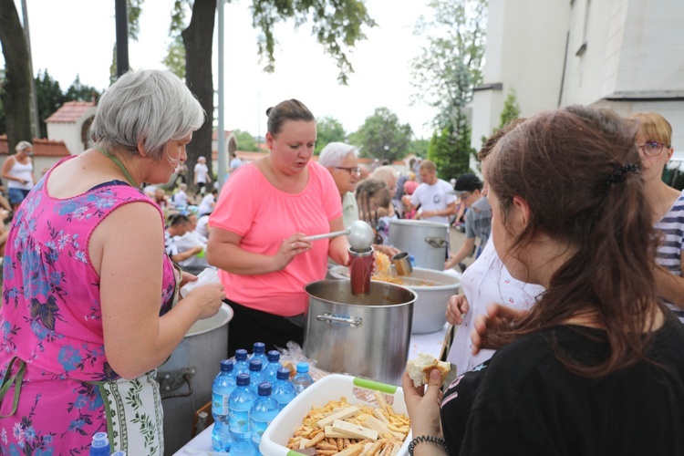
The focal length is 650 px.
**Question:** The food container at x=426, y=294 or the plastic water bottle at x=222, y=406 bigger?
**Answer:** the food container

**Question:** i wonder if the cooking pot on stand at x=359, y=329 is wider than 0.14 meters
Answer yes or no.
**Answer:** yes

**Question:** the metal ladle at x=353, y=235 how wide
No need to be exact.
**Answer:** 0.1 meters

